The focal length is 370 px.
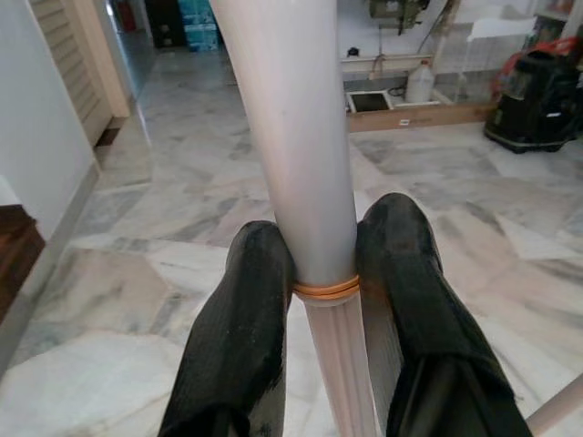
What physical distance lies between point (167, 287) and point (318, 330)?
3.778ft

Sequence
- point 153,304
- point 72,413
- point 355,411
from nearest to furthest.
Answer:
point 355,411
point 72,413
point 153,304

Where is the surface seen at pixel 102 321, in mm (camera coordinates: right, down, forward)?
(-564, 298, 1077)

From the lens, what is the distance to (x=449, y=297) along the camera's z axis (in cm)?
7.0

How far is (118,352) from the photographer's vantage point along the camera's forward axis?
1000 mm

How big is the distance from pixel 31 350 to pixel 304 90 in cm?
124.5

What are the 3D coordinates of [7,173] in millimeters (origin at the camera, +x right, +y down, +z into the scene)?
(-847, -135, 1083)

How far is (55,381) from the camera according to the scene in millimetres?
942

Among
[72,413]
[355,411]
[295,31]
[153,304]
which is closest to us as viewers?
[295,31]

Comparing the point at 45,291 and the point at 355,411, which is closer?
the point at 355,411

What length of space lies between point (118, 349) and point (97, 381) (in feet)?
0.298

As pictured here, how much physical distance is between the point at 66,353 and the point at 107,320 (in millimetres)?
127

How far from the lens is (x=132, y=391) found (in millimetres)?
920

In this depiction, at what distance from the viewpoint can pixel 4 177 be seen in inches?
41.99

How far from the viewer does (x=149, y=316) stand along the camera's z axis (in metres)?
1.088

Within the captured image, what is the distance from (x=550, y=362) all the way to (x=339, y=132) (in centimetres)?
115.3

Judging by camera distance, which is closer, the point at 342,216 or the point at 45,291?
the point at 342,216

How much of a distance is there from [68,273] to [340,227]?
1.388 metres

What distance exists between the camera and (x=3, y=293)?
3.271ft

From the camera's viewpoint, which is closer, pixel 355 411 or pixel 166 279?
pixel 355 411

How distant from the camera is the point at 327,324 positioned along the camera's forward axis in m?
0.110

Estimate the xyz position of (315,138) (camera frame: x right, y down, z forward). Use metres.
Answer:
(0.004, -0.017, 0.076)

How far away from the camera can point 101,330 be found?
3.459ft
